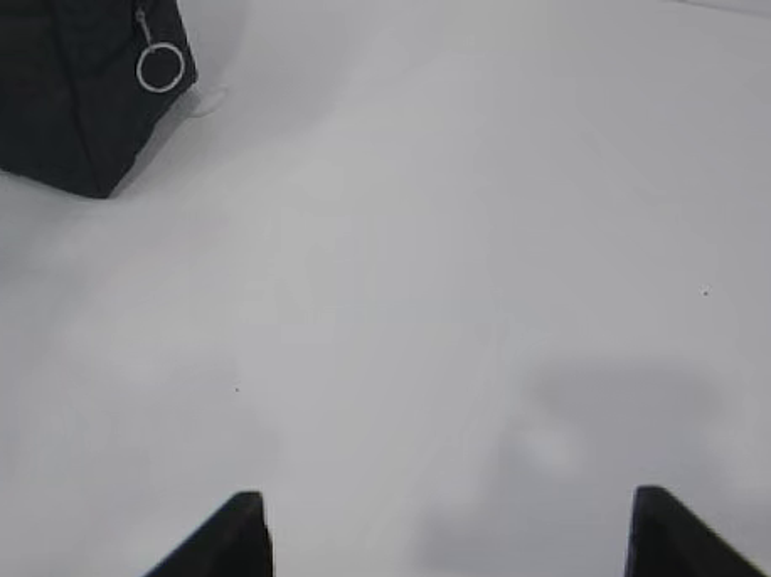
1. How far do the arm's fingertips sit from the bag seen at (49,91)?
Approximately 0.422 metres
